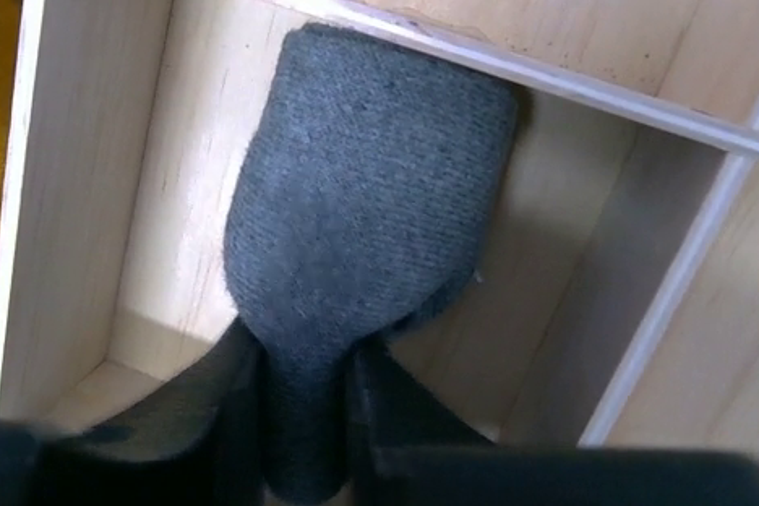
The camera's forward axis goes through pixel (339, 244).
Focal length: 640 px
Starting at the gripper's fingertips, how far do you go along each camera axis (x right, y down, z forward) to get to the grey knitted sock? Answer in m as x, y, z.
(0.009, -0.022, -0.040)

